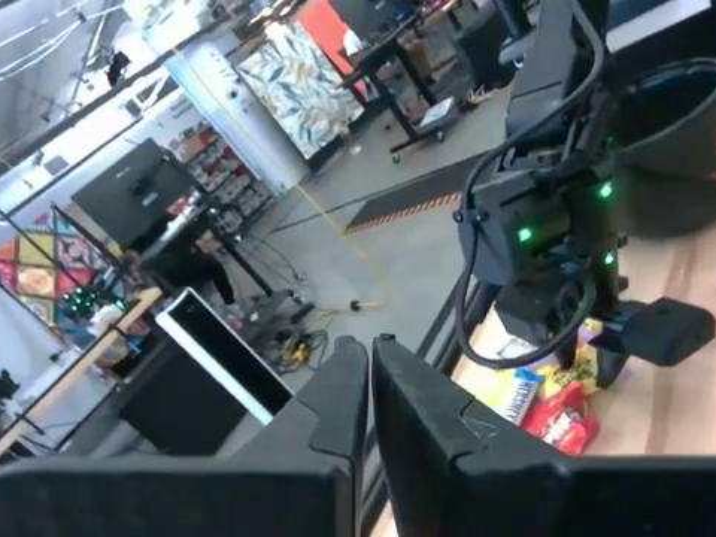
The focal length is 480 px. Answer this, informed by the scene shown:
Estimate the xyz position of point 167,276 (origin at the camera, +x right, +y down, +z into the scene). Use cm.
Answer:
(-116.3, 5.0, 287.3)

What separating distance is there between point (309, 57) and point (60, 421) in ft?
15.66

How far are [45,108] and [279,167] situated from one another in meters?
2.46

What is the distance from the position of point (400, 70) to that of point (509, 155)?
4.51 meters

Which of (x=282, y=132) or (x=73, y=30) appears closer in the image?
(x=73, y=30)

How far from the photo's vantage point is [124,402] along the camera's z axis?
7.734 ft

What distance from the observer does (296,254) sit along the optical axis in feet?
14.28

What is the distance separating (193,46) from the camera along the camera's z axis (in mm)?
5127

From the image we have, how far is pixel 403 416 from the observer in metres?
0.08

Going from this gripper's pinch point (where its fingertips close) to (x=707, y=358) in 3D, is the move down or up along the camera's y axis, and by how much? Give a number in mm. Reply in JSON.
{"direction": "down", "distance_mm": 56}

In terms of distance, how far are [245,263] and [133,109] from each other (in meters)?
2.63

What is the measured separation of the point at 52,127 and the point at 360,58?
9.687 feet

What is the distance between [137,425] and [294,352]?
94.6 centimetres

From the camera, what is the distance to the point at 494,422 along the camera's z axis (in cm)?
6.8

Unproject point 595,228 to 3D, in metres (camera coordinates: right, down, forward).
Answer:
(0.184, -0.031, 0.388)

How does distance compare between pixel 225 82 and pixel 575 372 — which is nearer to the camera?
pixel 575 372

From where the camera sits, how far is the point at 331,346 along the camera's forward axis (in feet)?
8.88

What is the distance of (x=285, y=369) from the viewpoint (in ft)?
9.24

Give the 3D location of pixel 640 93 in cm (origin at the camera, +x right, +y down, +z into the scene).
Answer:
(33.1, -20.6, 58.8)

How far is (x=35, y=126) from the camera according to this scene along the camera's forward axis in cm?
434.7

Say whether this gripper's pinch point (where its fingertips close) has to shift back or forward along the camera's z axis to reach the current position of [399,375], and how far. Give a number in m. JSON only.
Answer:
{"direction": "back", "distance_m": 0.024}

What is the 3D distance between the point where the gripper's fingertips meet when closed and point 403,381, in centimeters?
2.8

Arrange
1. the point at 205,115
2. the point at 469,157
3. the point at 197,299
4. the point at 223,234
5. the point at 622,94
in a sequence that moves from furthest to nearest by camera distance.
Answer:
the point at 205,115 → the point at 469,157 → the point at 223,234 → the point at 197,299 → the point at 622,94

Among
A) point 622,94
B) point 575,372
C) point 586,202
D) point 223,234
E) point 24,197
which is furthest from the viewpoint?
point 24,197

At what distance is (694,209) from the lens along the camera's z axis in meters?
0.52

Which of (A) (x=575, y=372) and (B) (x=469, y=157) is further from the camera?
(B) (x=469, y=157)

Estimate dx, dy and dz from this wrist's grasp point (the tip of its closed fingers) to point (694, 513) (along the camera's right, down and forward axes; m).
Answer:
(0.023, -0.002, -0.072)
